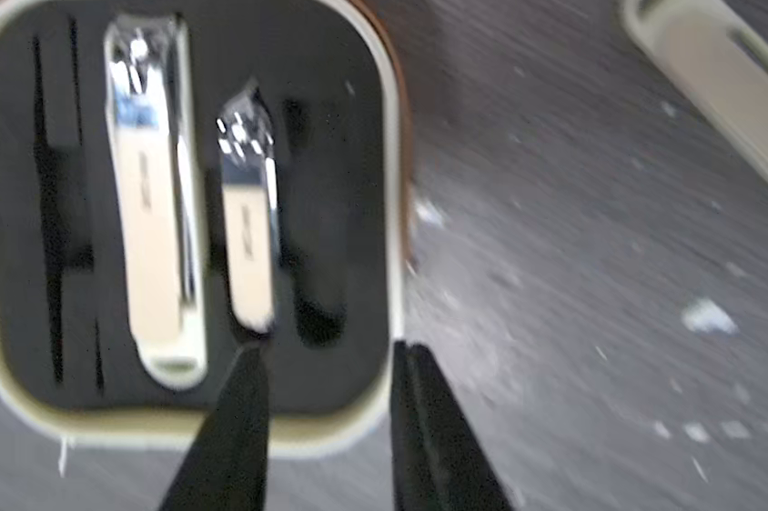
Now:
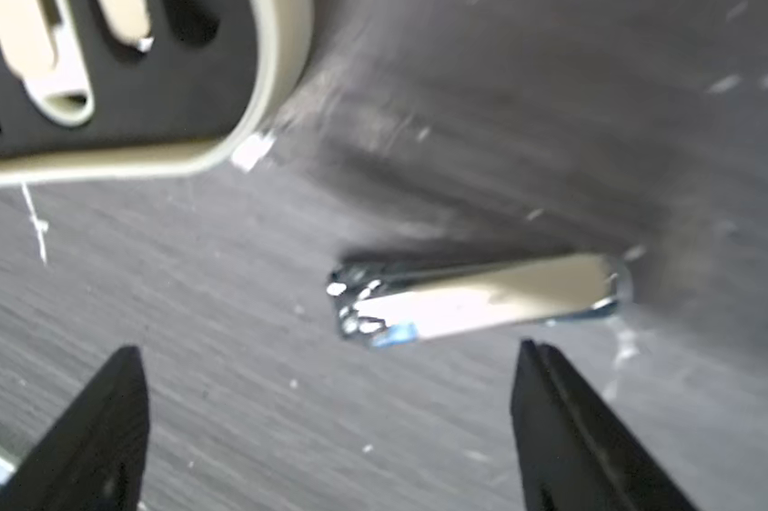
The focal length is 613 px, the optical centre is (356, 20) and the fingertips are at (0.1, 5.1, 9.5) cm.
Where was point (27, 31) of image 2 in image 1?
[157, 309]
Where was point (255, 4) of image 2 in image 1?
[391, 329]
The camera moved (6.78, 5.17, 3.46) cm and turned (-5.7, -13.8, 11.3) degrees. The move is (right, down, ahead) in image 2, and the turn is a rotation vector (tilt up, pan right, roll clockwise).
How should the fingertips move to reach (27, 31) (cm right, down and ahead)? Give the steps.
Match in image 1: (157, 309)
Lens distortion: small
With the camera's turn undone = (157, 309) rotated by (5.7, 13.8, -11.3) degrees = (364, 246)
Parallax in x = 364 − 27 = 337 px
Pixels from centre = 364 − 356 = 8 px
Depth = (focal length × move right − pixels from centre × move ahead) ÷ parallax = (613 × 6.78 − 8 × 3.46) ÷ 337 = (4156.14 − 27.68) ÷ 337 = 4128.46 ÷ 337 = 12.3 cm
Right of the camera = (x − centre x) × depth ÷ focal length = (27 − 356) × 12.3 ÷ 613 = -6.6 cm
Down from the camera = (y − centre y) × depth ÷ focal length = (31 − 20) × 12.3 ÷ 613 = 0.2 cm
From the fingertips = (right, down, depth) − fingertips = (-6.6, 0.2, 12.3) − (0.1, 5.1, 9.5) = (-6.7, -4.9, 2.8) cm
Between the fingers? no
